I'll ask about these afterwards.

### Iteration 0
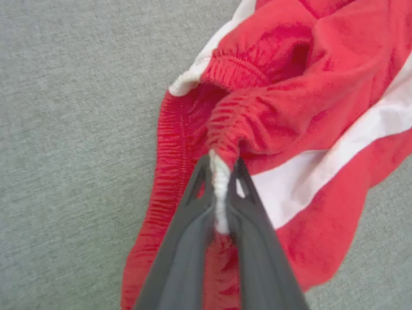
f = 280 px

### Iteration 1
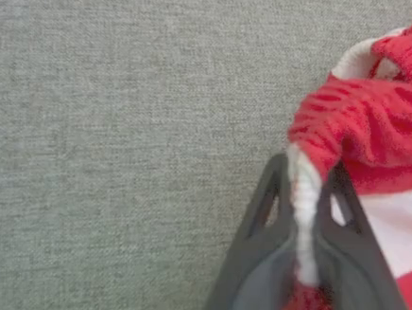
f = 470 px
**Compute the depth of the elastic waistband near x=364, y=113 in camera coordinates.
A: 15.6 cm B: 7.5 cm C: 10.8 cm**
C

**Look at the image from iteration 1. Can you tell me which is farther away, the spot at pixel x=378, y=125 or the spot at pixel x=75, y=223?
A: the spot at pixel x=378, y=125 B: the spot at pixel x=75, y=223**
B

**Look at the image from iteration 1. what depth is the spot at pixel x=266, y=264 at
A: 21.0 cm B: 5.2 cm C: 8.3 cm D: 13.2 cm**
C

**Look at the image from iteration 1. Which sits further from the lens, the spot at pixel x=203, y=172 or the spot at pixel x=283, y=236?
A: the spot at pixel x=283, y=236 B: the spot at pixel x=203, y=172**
B

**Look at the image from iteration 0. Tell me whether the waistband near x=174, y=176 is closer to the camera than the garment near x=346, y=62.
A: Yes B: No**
B

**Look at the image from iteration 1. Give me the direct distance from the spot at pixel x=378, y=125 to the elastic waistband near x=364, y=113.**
0.5 cm

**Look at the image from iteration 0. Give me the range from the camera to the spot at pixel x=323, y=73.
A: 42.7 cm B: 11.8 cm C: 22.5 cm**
B

